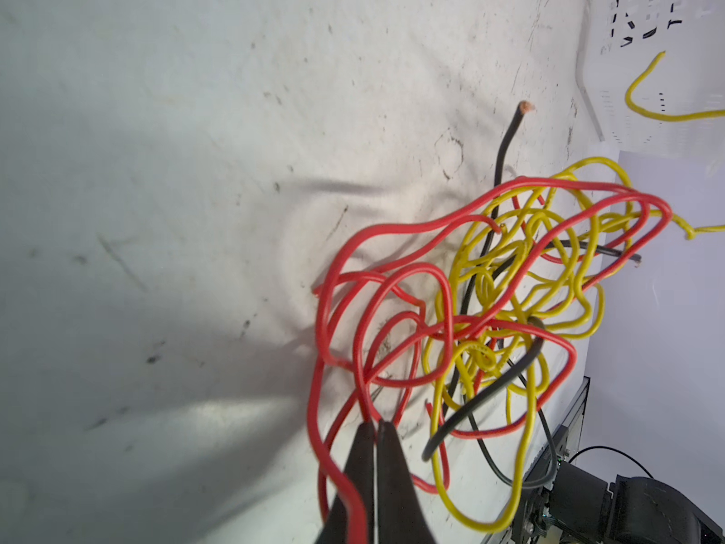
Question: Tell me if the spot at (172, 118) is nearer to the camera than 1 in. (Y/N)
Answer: N

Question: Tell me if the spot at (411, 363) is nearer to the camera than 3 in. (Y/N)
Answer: N

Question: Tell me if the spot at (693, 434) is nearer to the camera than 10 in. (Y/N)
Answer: N

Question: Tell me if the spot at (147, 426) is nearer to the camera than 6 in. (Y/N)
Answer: Y

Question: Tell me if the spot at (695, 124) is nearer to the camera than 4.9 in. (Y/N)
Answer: N

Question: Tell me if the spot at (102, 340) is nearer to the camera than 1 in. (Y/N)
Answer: N

